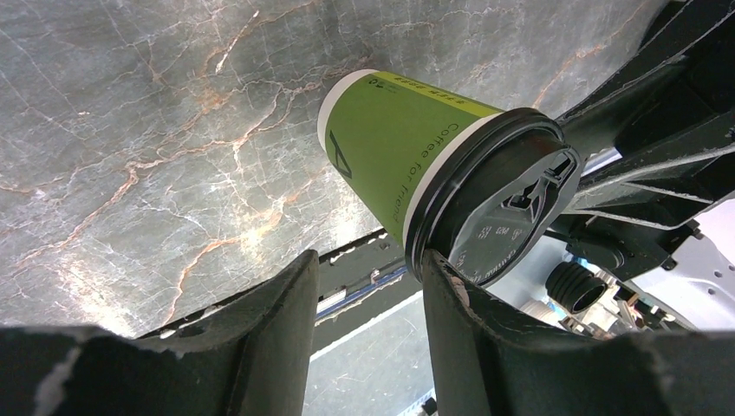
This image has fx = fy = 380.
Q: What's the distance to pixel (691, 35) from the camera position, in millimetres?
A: 173 millimetres
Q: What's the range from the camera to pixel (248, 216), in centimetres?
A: 22 centimetres
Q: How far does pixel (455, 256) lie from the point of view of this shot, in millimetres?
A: 143 millimetres
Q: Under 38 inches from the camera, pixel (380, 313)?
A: Yes
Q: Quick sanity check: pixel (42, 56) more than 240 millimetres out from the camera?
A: No
